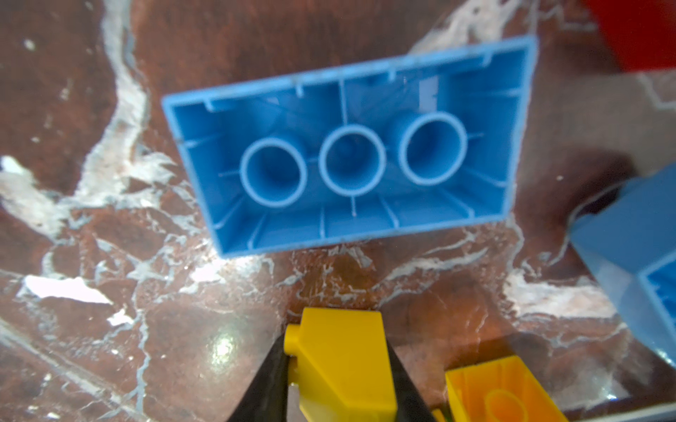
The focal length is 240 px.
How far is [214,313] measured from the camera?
0.296 ft

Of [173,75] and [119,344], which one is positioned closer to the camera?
[173,75]

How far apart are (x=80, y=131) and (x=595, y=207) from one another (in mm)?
156

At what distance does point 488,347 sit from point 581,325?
0.037m

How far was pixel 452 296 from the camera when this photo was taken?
9.0 cm

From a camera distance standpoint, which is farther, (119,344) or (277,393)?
(119,344)

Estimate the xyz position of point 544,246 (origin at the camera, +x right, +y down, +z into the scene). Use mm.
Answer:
(75, 11, 82)

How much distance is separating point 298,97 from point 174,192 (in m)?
0.046

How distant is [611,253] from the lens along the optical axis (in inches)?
2.54

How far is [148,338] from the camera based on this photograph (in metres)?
0.094

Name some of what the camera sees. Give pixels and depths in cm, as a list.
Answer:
- small yellow plastic brick [343,376]: 7.0 cm

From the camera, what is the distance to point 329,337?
3.16 inches

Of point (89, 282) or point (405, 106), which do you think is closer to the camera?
point (405, 106)

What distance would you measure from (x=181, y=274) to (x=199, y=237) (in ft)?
0.054

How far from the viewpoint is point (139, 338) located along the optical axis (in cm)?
9.4

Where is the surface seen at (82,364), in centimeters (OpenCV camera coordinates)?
(-10.3, 6.0, 9.9)

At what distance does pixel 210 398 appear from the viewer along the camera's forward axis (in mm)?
110

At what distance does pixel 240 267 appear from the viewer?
8.3 cm
